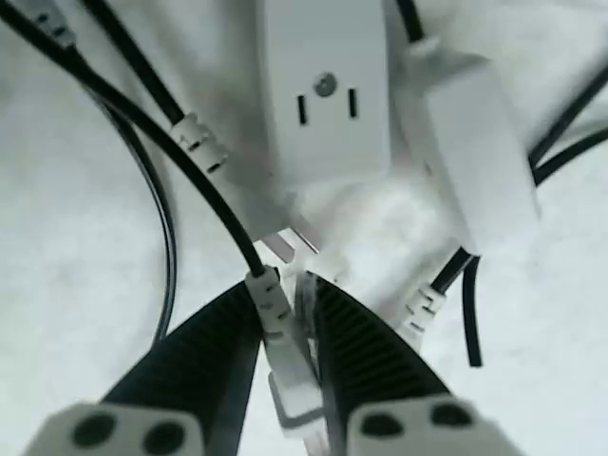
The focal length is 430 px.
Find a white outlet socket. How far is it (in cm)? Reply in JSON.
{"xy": [328, 95], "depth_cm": 10.2}
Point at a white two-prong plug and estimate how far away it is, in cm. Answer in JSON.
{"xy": [285, 356], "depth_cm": 11.8}
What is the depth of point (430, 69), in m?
0.098
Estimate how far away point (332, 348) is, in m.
0.100
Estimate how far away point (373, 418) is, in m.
0.075
